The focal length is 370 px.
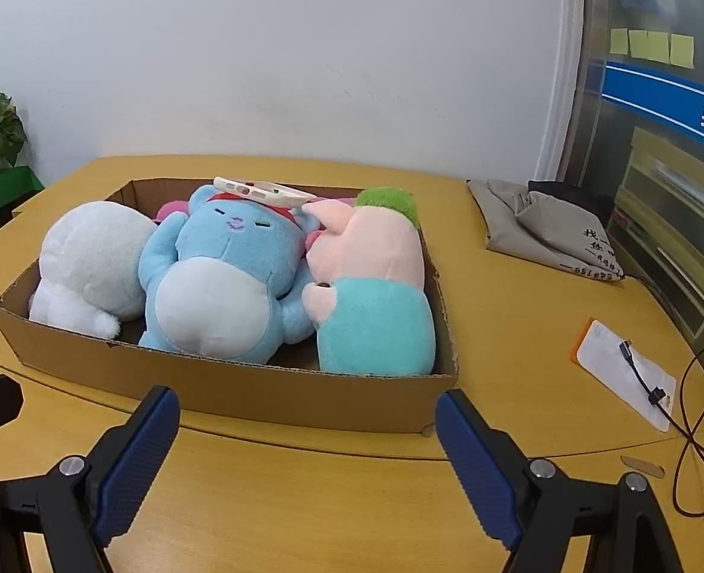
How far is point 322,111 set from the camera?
2.823 feet

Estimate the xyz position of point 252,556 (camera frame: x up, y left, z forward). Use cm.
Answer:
(-18.9, 6.3, 20.1)

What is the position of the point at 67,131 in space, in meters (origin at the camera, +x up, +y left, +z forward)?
(0.507, 0.891, 0.842)

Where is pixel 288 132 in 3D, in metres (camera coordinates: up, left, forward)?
(0.400, 0.159, 0.892)

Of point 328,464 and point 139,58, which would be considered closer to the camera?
point 328,464

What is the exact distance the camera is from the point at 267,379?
256 mm

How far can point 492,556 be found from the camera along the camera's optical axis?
21.5cm

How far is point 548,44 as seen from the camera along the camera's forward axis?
2.344 feet

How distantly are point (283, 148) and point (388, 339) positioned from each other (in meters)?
0.790

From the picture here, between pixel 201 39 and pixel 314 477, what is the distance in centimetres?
97.7

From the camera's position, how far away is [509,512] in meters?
0.066

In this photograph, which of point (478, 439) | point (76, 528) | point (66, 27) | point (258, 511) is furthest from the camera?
point (66, 27)

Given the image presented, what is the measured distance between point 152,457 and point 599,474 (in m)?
0.389

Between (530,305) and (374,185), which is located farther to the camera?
(374,185)

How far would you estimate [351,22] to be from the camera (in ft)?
2.376

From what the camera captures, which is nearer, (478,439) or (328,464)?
(478,439)

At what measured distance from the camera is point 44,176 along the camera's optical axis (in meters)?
0.922

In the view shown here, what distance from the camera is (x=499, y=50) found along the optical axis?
74.3 cm

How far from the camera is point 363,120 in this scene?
2.860 feet

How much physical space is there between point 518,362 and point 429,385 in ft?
0.627

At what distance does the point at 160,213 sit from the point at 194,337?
0.270 metres

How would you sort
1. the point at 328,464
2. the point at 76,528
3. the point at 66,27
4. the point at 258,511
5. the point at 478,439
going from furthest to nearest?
the point at 66,27, the point at 328,464, the point at 258,511, the point at 478,439, the point at 76,528

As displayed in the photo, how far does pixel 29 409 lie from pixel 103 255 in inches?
7.02
